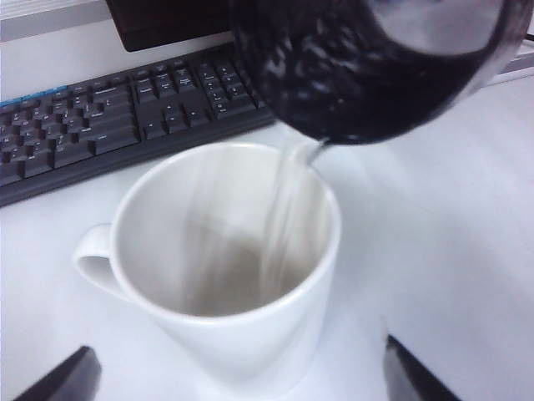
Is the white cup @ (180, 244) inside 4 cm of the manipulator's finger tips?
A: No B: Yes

A: No

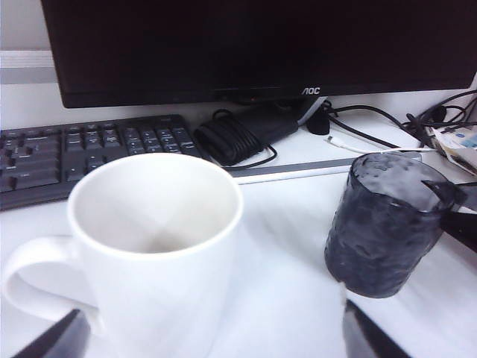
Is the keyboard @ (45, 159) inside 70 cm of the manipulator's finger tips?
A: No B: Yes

B: Yes

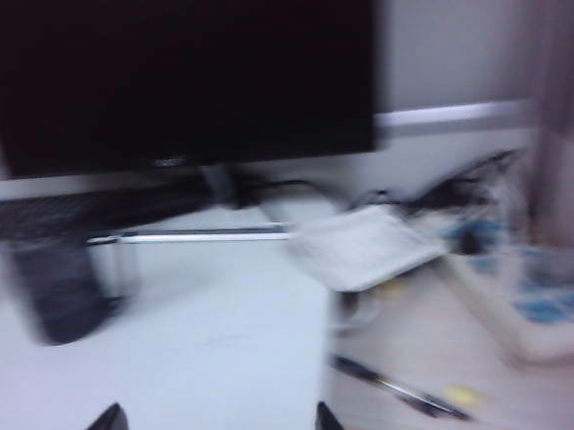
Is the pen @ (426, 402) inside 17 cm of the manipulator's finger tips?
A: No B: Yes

A: No

